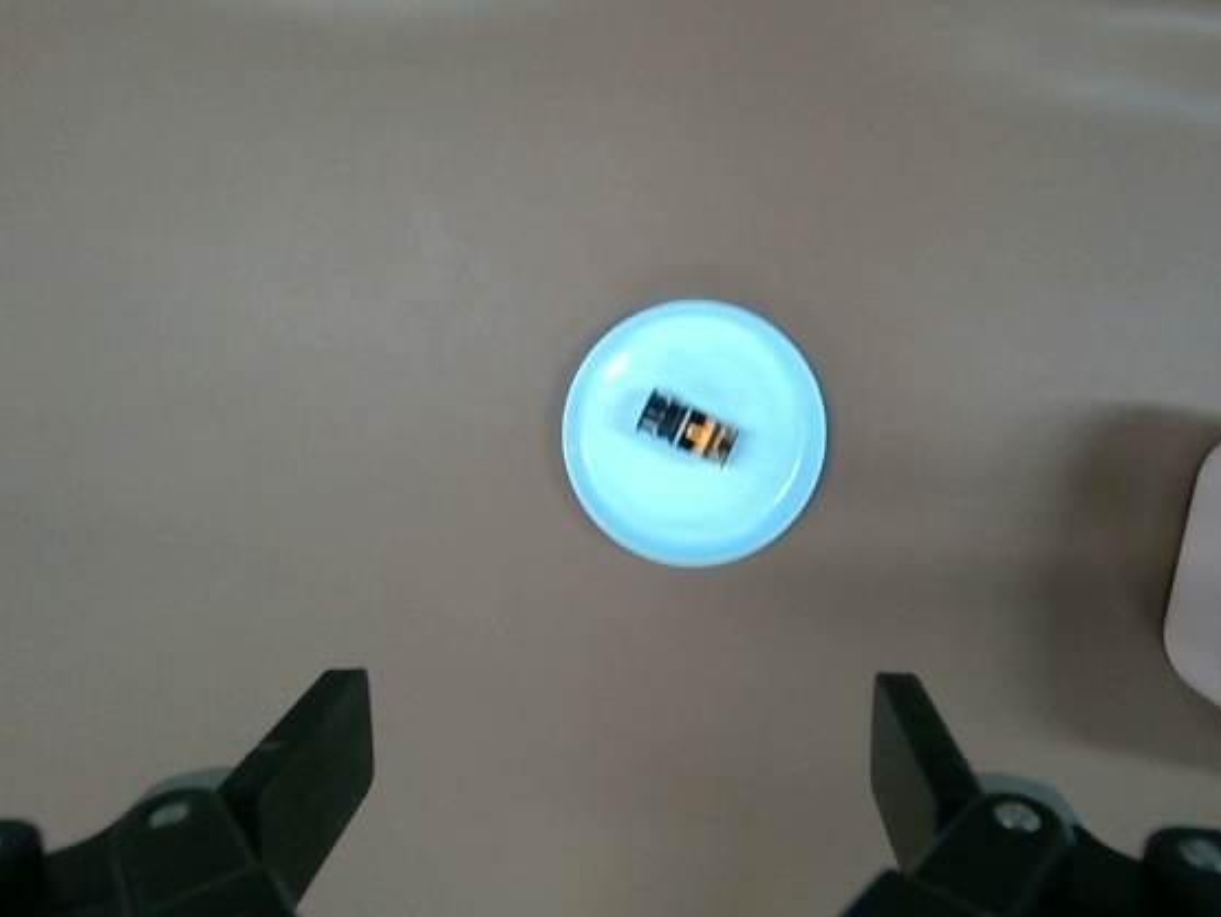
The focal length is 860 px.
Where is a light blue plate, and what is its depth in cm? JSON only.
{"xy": [664, 503], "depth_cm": 61.7}
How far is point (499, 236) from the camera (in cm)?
61.7
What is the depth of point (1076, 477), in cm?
62.3
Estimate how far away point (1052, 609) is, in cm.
62.4
